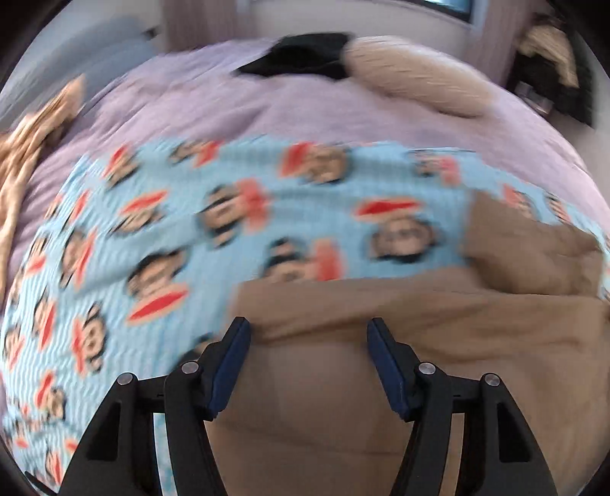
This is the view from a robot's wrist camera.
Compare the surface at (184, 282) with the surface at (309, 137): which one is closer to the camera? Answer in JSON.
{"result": "surface at (184, 282)"}

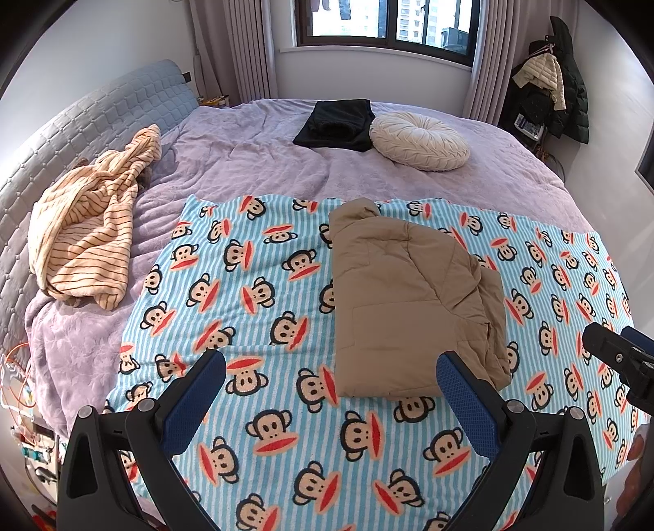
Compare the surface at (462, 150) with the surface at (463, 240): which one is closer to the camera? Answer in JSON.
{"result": "surface at (463, 240)"}

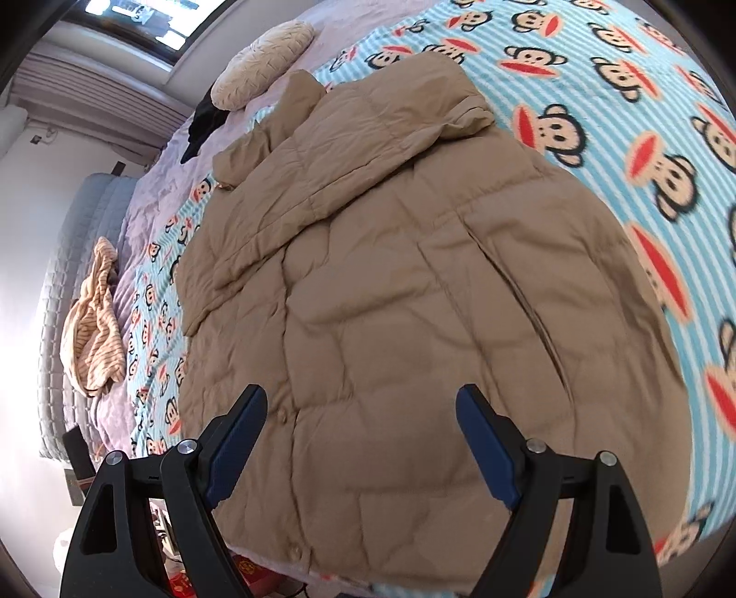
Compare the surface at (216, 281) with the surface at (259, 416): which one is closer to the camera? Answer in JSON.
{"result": "surface at (259, 416)"}

